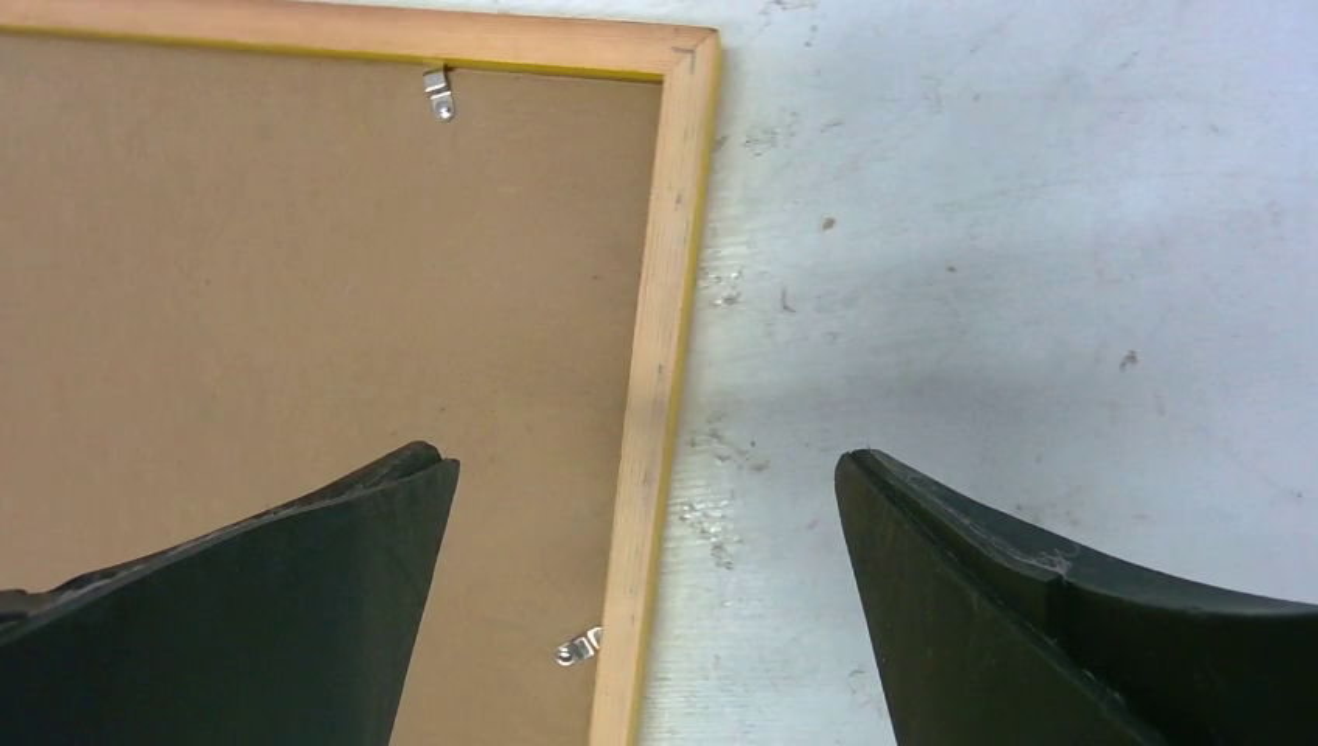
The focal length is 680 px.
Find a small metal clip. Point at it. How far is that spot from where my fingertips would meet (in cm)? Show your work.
Where the fingertips would meet: at (640, 455), depth ≈ 14.9 cm
Small metal clip: at (574, 651), depth ≈ 25.8 cm
Forward = object depth − fingertip depth = 25.8 − 14.9 = 10.9 cm
Right of the fingertips ≈ -2.8 cm
Down from the fingertips ≈ 8.9 cm
Total distance = √(forward² + right² + down²) = √(10.9² + (-2.8)² + 8.9²) = 14.3 cm
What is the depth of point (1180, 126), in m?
0.205
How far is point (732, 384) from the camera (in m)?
0.236
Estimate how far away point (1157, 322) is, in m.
0.212
